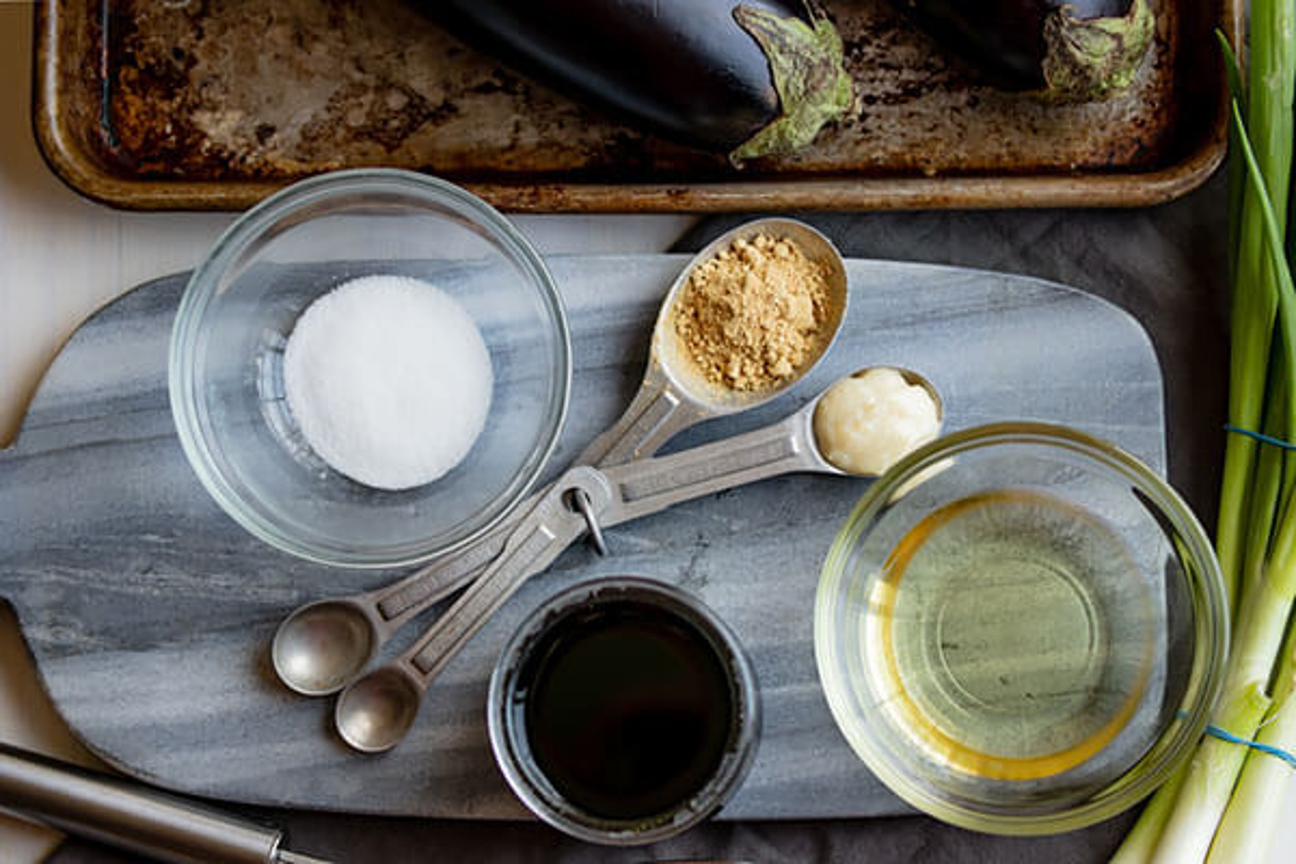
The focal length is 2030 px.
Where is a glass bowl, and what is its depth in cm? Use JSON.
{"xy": [1022, 627], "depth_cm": 53.9}
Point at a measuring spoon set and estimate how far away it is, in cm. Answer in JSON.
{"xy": [558, 523], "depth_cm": 55.9}
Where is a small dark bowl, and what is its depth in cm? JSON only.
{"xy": [517, 716], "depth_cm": 55.5}
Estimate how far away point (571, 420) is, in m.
0.57
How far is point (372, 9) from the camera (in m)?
0.59
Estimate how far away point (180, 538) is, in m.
0.57
